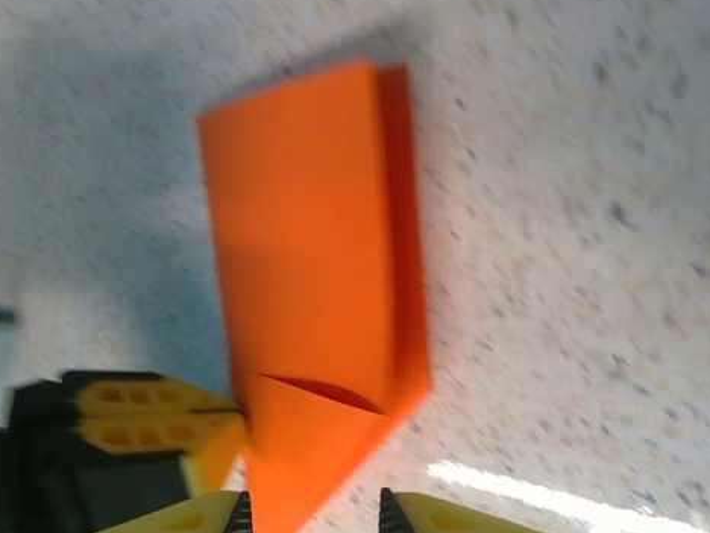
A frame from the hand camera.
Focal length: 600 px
> Distance of the little at <308, 514> from the lens?
217 millimeters
> Camera-to-paper at <305, 263> range?
194 millimeters
> Depth of the point at <75, 114> from the viewer?
288 millimeters
> camera to the point at <263, 104> distance pls
196 millimeters
> What depth would a depth sensor at the camera report for the point at <281, 99>?
190 millimeters
> Which has the lower depth value, the point at <665, 32> or the point at <437, 406>?
The point at <665, 32>
> Quick one: depth of the point at <69, 158>?
300 millimeters
> Let me know the depth of the point at <269, 304>.
210 millimeters
